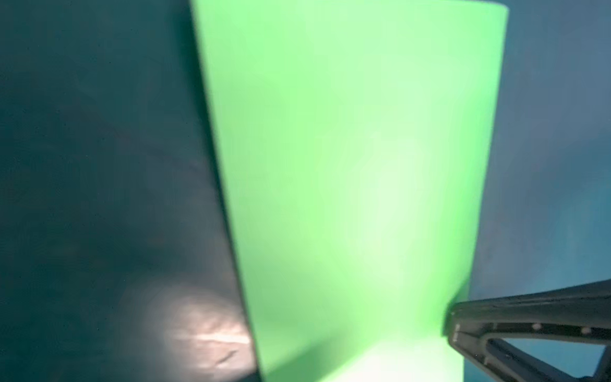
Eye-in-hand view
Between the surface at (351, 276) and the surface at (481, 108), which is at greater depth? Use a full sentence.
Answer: Between the surface at (351, 276) and the surface at (481, 108), the more distant from the lens is the surface at (481, 108).
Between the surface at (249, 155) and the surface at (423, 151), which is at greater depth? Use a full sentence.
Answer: Between the surface at (249, 155) and the surface at (423, 151), the more distant from the lens is the surface at (423, 151).
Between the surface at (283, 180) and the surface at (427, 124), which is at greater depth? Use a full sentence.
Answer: Between the surface at (283, 180) and the surface at (427, 124), the more distant from the lens is the surface at (427, 124).
